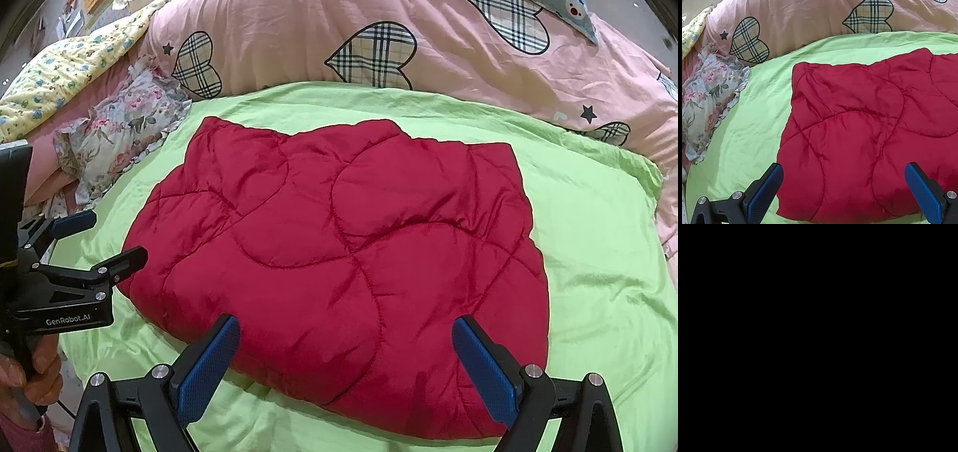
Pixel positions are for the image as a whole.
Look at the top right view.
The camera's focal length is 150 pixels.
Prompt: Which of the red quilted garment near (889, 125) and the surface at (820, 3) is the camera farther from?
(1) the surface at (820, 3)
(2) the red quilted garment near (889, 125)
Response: 1

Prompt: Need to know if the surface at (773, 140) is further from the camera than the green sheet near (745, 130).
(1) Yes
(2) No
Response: 2

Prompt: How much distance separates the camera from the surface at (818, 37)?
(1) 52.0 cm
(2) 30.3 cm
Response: 1

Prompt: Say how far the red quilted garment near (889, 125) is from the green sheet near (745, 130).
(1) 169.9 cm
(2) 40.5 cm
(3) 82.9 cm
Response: 2

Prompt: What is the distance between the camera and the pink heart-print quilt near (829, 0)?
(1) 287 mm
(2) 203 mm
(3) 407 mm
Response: 3

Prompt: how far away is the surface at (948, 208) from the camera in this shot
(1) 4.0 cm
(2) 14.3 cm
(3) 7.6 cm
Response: 1

